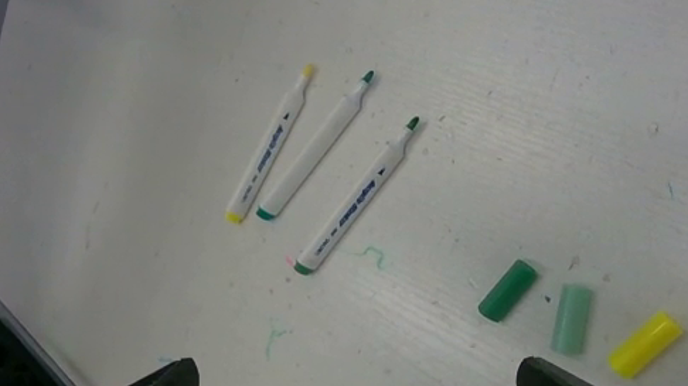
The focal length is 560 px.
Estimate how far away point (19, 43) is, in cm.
56.2
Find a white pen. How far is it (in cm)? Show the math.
Position in the image: (340, 118)
Opposite edges: (262, 217), (373, 76)
Size in pixels = √((373 − 262)² + (217 − 76)²) = 179 px
True size ≈ 10.8 cm
Depth = focal length × true size ÷ size in pixels = 560 × 10.8 ÷ 179 = 33.8 cm
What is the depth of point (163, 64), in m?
0.42
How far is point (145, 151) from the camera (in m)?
0.43
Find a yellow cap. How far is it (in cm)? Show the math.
Position in the image: (660, 330)
Opposite edges: (616, 371), (673, 320)
Size in pixels = √((673 − 616)² + (371 − 320)²) = 76 px
True size ≈ 3.0 cm
Depth = focal length × true size ÷ size in pixels = 560 × 3.0 ÷ 76 = 22.1 cm
